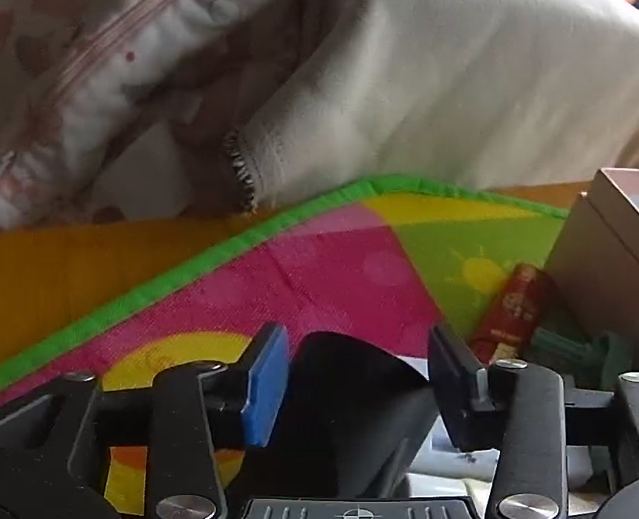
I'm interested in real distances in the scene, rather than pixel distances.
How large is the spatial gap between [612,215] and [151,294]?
213 millimetres

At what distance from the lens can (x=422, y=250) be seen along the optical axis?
0.297 m

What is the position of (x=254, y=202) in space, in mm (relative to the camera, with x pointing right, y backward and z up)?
(-32, -282, 28)

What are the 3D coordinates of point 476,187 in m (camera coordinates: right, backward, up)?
(0.103, -0.370, 0.047)

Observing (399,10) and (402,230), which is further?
(402,230)

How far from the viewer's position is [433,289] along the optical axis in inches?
10.93

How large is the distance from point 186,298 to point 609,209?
0.198m

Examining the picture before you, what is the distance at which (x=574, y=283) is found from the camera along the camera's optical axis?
278 millimetres

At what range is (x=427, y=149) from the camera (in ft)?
1.118

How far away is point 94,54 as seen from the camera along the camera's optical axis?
11.26 inches

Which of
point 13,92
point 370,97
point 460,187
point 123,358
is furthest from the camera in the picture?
point 13,92

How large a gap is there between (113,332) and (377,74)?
17.9 cm

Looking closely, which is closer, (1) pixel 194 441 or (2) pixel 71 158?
(1) pixel 194 441

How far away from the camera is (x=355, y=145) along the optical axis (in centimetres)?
30.9

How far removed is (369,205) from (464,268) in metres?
0.063

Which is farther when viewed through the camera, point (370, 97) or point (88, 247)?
point (370, 97)

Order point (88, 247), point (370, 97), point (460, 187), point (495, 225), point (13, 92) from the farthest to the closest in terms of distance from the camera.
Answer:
point (13, 92), point (460, 187), point (495, 225), point (370, 97), point (88, 247)

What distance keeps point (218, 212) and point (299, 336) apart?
98mm

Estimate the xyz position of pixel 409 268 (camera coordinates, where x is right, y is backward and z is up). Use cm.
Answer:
(4.4, -28.6, -0.4)

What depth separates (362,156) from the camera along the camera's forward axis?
0.319 meters

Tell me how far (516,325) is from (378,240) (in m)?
0.083

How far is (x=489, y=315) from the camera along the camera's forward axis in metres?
0.263

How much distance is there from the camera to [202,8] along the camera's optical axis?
0.293 m
